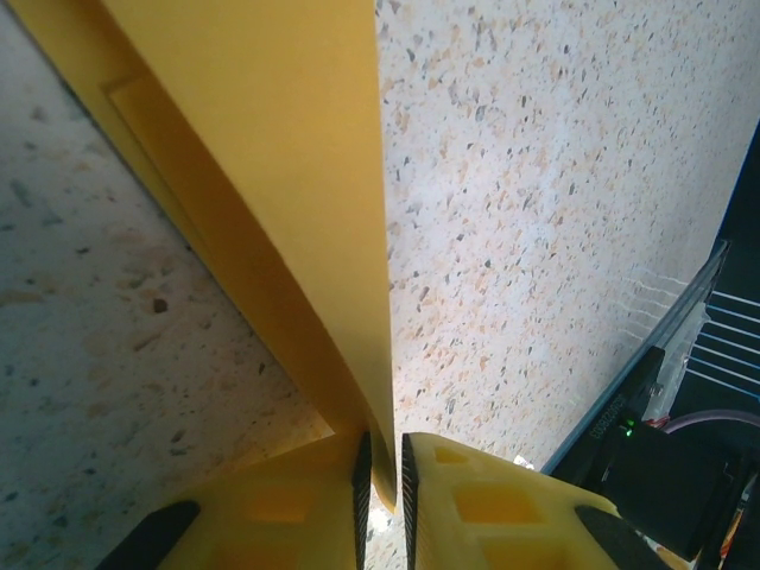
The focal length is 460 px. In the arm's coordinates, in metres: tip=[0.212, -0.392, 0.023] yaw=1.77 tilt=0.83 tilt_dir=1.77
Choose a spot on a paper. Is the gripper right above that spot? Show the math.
Paper: pixel (298, 178)
Spot straight below the gripper: (386, 454)
Offset right in the image ≈ -0.011 m
Offset up in the image ≈ 0.056 m
Image right, in the arm's axes = (cos(yaw), sin(yaw)) = (cos(1.77), sin(1.77)) = (-0.198, 0.980)
Image up, in the arm's axes = (-sin(yaw), cos(yaw)) = (-0.980, -0.198)
Move = offset right * image right + offset up * image up = -0.011 * (-0.198, 0.980) + 0.056 * (-0.980, -0.198) = (-0.053, -0.022) m
Target = tip + move = (0.212, -0.392) + (-0.053, -0.022) = (0.159, -0.414) m
Length of the move = sqrt((-0.053)^2 + (-0.022)^2) = 0.057 m
Lined up (within 0.02 m)? 0.057 >= 0.02, so no
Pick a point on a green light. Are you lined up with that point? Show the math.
Green light: pixel (629, 432)
Spot straight below the gripper: (386, 454)
Offset right in the image ≈ 0.210 m
Offset up in the image ≈ -0.140 m, after correcting for the viewing angle (in raw pixels, the point is above the landing spot)
Image right, in the arm's axes = (cos(yaw), sin(yaw)) = (cos(1.77), sin(1.77)) = (-0.198, 0.980)
Image up, in the arm's axes = (-sin(yaw), cos(yaw)) = (-0.980, -0.198)
Move = offset right * image right + offset up * image up = 0.210 * (-0.198, 0.980) + (-0.140) * (-0.980, -0.198) = (0.096, 0.234) m
Target = tip + move = (0.212, -0.392) + (0.096, 0.234) = (0.308, -0.158) m
Length of the move = sqrt(0.096^2 + 0.234^2) = 0.253 m
Lined up (within 0.02 m)? 0.253 >= 0.02, so no
